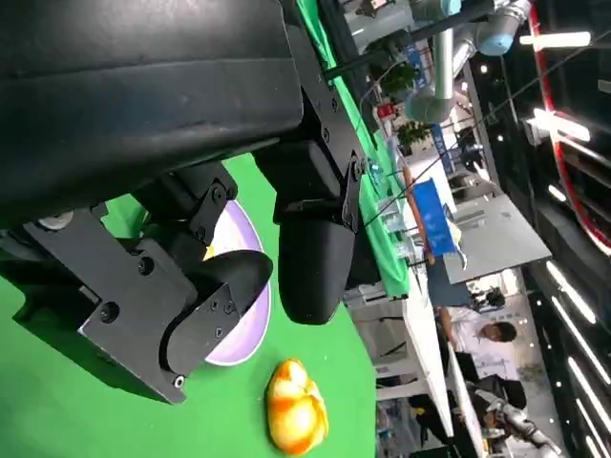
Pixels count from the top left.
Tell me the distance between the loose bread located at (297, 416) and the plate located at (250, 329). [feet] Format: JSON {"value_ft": 0.4}
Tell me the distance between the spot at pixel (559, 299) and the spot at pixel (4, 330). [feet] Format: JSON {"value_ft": 17.2}
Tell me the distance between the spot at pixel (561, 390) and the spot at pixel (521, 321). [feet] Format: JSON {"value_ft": 3.4}
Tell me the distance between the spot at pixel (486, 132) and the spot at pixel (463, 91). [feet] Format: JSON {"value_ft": 2.1}
